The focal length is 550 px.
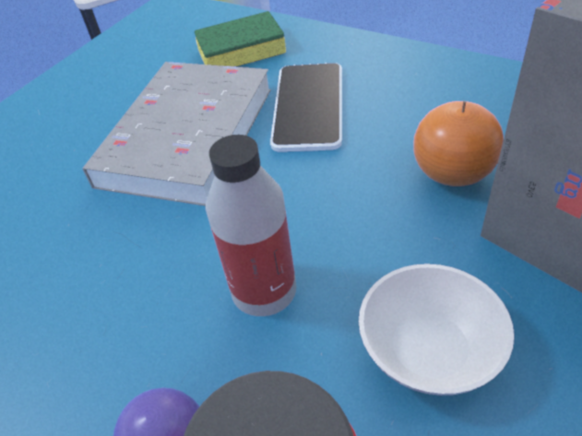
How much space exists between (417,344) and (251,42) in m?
0.413

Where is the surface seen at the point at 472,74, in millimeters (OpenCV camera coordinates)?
(197, -156, 603)

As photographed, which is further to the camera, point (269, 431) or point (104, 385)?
point (104, 385)

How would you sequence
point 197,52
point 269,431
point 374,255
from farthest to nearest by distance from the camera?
point 197,52
point 374,255
point 269,431

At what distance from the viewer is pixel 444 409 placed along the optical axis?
0.357 m

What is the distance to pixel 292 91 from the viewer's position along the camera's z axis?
599mm

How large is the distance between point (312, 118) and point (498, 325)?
0.286 metres

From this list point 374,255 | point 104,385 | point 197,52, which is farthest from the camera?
point 197,52

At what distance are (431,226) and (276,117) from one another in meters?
0.204

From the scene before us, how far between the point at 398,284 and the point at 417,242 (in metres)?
0.065

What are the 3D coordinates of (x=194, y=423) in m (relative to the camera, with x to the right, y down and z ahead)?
(-0.043, 0.092, 0.243)

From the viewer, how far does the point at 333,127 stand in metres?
0.550

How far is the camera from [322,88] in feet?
1.964

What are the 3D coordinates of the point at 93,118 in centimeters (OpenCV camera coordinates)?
(-22.4, -11.3, 61.6)

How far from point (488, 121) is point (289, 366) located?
0.251 metres

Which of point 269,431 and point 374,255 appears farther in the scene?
point 374,255

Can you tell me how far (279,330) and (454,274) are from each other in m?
0.132

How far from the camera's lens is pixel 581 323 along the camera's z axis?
390mm

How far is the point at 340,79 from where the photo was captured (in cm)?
60.7

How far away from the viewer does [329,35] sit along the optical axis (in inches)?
27.10

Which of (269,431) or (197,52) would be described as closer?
(269,431)

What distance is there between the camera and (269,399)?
0.813 feet

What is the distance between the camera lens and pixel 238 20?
0.681 m
